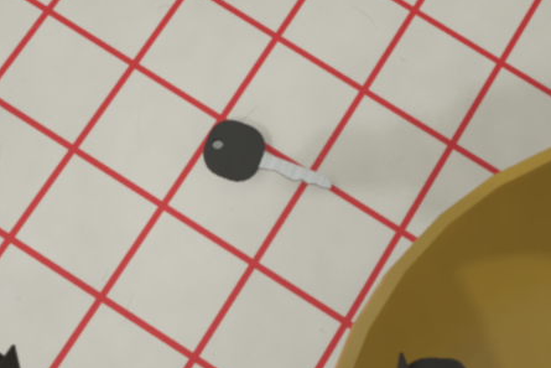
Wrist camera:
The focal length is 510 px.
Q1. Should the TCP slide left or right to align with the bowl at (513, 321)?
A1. Right.

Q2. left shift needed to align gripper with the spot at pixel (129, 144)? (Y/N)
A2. Y.

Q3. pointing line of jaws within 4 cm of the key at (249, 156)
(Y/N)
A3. Y.

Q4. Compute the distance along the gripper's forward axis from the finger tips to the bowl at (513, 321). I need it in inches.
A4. Roughly 2.8 in.

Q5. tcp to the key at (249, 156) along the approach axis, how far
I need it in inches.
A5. Roughly 4.0 in.

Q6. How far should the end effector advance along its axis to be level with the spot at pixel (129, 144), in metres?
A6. Roughly 0.106 m.

